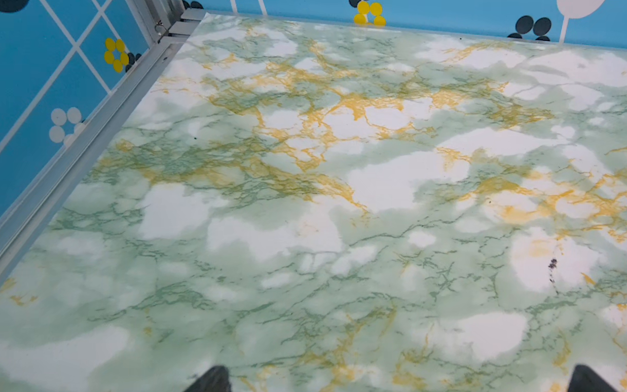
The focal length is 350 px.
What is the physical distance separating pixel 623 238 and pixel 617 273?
0.028 metres

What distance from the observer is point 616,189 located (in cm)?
21.4

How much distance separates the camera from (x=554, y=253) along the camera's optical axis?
7.72 inches

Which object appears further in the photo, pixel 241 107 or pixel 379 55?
pixel 379 55

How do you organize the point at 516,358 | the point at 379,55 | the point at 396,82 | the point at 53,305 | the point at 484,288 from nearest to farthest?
the point at 516,358 < the point at 484,288 < the point at 53,305 < the point at 396,82 < the point at 379,55

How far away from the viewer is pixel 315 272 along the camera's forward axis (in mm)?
215

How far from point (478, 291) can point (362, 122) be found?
0.155 meters

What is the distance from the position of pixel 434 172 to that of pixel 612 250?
0.421ft

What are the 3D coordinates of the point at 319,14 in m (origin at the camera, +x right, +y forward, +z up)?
(0.010, 0.402, 0.196)

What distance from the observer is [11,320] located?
0.228 m

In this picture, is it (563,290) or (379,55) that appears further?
(379,55)

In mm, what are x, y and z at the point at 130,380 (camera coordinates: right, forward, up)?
(-87, 199, -85)

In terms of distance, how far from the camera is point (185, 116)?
309mm

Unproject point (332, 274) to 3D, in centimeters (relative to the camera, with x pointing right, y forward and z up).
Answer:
(1.4, 21.3, -4.4)

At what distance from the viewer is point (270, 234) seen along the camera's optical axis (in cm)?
23.5

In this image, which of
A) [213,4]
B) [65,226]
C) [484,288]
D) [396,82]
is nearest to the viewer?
[484,288]

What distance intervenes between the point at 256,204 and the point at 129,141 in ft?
0.389

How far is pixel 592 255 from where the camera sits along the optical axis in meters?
0.191

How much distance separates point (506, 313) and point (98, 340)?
0.727 feet

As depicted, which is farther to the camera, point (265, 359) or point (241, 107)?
point (241, 107)

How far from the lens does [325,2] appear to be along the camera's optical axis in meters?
0.390

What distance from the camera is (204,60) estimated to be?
0.353 meters

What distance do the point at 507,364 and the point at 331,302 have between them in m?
0.101
